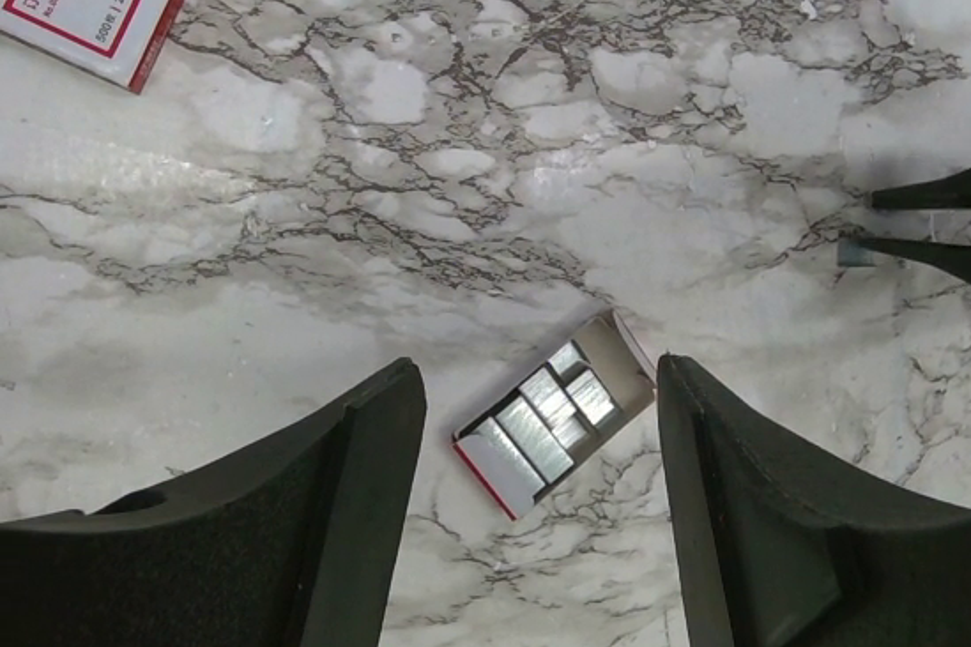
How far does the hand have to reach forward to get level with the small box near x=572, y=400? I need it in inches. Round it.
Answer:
2
